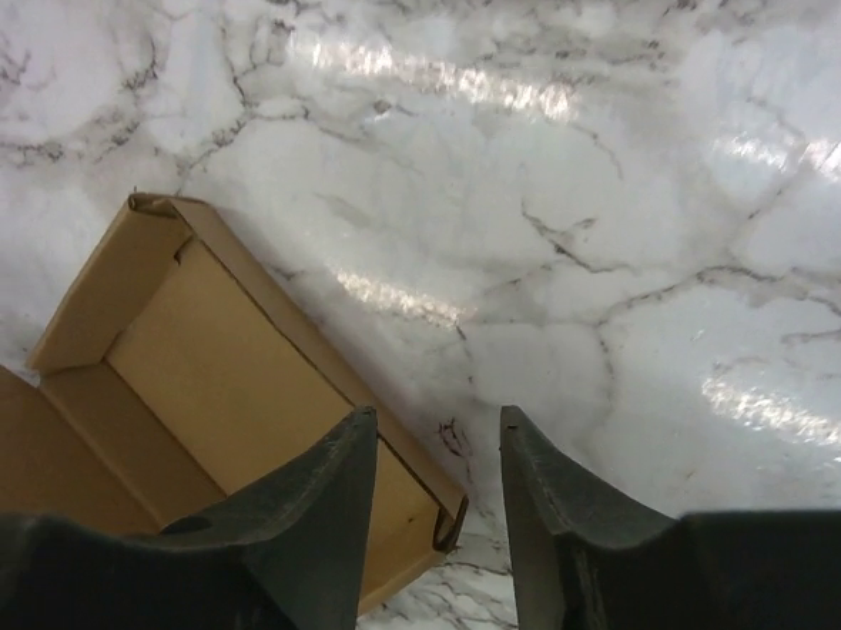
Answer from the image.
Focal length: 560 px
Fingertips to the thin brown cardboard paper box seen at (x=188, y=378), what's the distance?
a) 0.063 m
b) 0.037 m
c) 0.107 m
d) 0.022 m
c
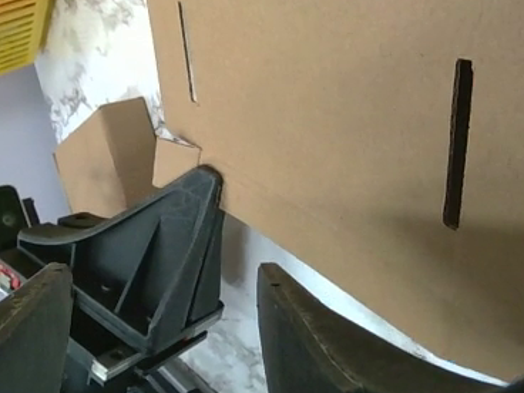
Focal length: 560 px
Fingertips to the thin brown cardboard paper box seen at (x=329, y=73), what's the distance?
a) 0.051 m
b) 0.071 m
b
